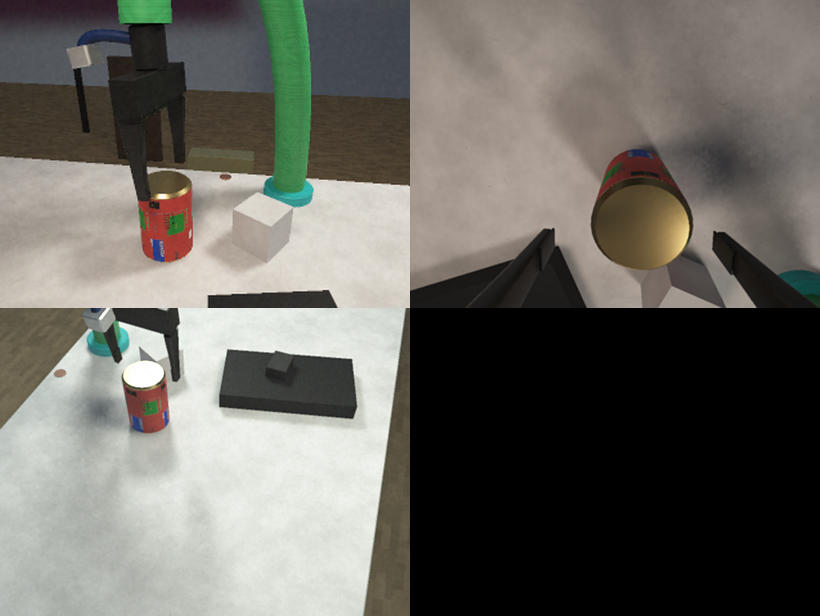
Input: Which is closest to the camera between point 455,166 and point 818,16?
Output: point 818,16
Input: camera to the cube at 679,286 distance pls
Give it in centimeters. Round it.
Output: 23 cm
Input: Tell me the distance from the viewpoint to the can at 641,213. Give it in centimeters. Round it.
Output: 16 cm
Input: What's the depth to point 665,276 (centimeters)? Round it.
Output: 25 cm
